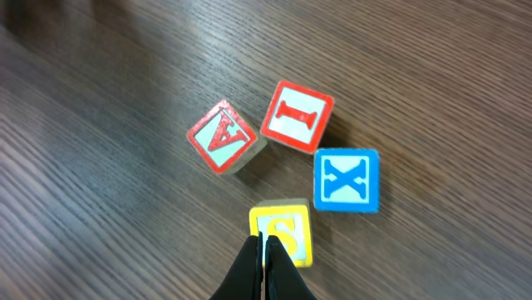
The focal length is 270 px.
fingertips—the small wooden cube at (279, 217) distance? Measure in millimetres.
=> 39 millimeters
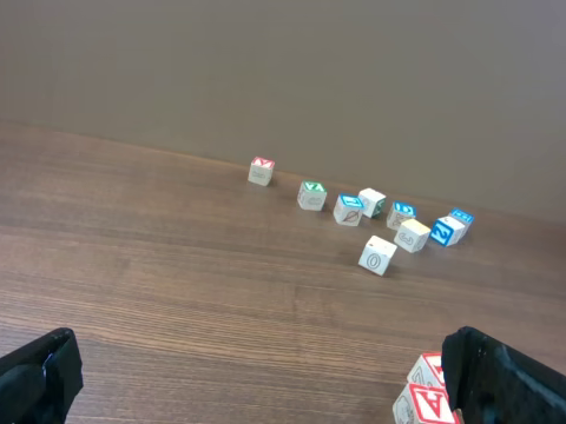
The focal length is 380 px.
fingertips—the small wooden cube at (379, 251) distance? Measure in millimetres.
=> 355 millimeters
